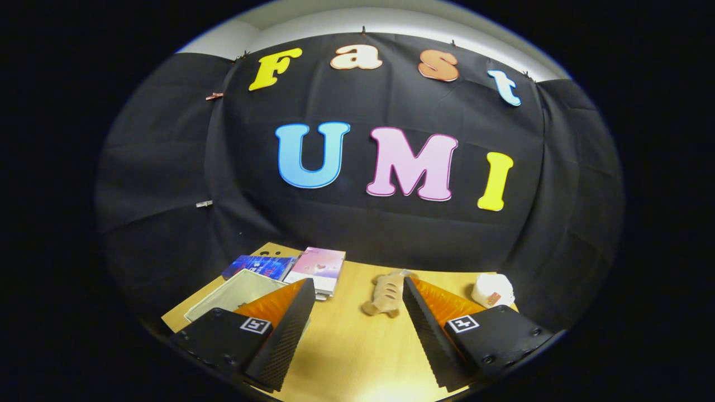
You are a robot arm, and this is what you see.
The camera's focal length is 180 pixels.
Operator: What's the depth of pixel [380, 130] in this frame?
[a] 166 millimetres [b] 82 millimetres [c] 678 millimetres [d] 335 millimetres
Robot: c
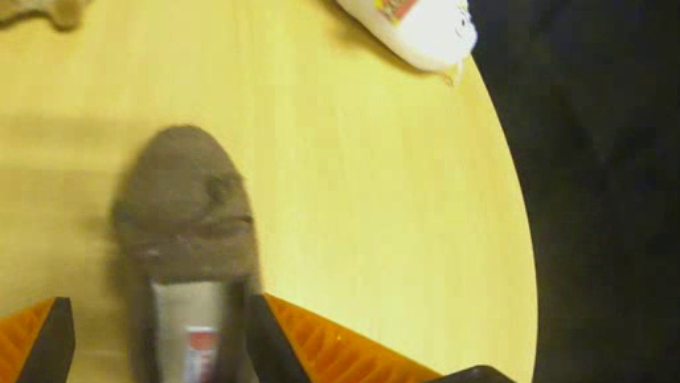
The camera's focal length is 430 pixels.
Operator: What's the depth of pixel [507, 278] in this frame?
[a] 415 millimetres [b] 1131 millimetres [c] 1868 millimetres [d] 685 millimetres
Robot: a
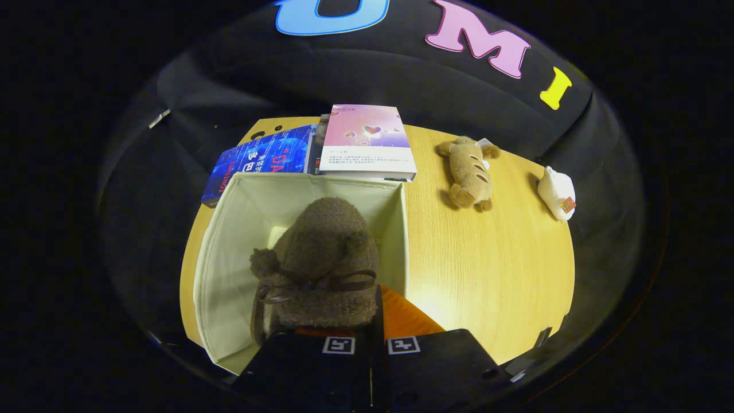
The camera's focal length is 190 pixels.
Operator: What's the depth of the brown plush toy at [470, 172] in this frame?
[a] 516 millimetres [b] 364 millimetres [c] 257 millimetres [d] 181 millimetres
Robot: b
